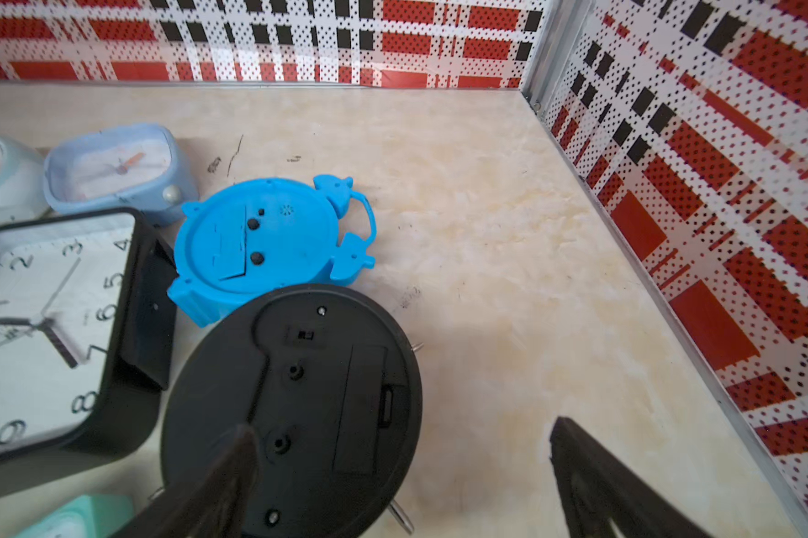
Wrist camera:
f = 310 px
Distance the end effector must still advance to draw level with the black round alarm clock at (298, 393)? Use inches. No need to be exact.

Approx. 2 in.

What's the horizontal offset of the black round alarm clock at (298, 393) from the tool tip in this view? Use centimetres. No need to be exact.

5 cm left.

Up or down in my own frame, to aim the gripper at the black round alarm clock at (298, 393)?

Down.

